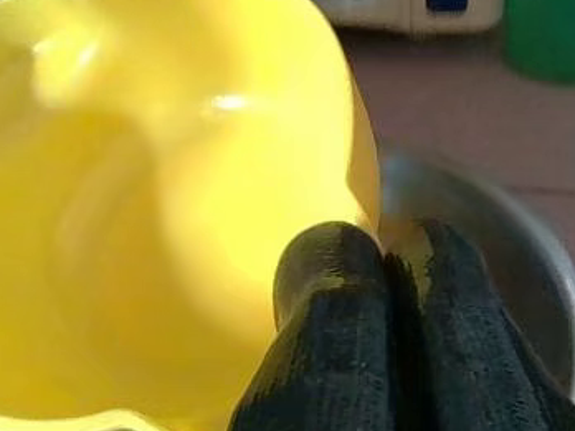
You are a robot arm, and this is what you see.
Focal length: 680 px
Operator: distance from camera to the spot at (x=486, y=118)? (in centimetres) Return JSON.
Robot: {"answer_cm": 28.0}
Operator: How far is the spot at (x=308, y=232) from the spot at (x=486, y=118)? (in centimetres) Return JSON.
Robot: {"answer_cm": 20.1}
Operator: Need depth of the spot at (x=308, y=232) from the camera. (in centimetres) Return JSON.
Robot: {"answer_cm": 10.2}
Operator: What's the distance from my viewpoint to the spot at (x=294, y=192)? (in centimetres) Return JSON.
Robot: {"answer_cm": 16.3}
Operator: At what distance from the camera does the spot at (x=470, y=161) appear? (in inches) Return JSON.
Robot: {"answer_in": 10.3}
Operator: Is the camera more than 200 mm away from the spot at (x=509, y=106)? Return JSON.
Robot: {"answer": true}
